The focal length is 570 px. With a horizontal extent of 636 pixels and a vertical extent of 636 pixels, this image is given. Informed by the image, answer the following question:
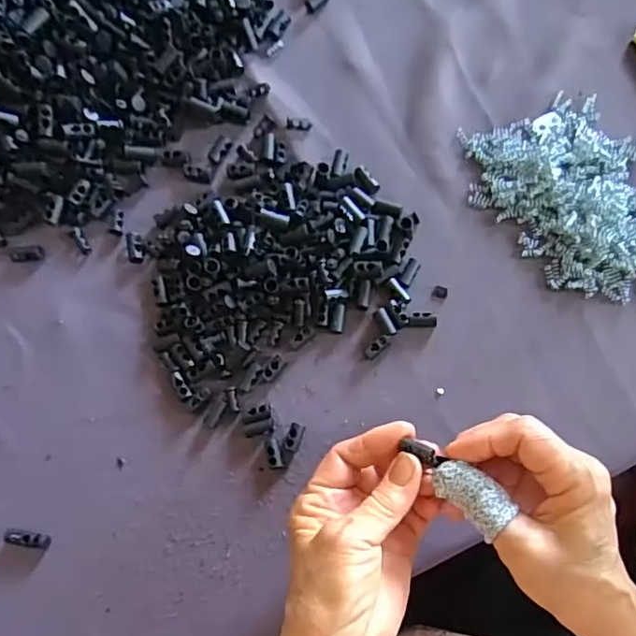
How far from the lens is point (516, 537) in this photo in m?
0.24

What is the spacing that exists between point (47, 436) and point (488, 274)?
0.30m

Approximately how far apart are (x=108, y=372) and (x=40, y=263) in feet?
0.29

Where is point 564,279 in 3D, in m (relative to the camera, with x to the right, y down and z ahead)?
(0.162, -0.024, 0.358)

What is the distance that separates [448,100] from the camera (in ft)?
1.36

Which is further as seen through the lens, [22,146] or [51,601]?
[22,146]

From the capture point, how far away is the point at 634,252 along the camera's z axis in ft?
1.15

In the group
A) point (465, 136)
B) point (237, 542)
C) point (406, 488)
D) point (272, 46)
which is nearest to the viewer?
point (406, 488)

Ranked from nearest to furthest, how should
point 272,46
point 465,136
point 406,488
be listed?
point 406,488 → point 465,136 → point 272,46

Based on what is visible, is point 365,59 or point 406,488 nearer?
point 406,488

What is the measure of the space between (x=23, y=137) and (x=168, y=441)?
0.21 meters

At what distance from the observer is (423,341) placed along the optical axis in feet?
1.20

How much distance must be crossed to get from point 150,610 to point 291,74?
0.36m

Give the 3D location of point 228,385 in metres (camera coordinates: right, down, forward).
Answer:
(-0.053, 0.047, 0.374)

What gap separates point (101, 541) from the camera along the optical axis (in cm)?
36.4

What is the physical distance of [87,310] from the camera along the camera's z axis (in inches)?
16.25

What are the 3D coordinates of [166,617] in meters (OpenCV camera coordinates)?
(-0.090, 0.183, 0.336)

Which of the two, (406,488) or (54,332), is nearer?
(406,488)

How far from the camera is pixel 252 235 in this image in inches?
15.21

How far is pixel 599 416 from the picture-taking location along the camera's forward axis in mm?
330

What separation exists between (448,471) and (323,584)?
78 millimetres

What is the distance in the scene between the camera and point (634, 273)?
35.0 centimetres
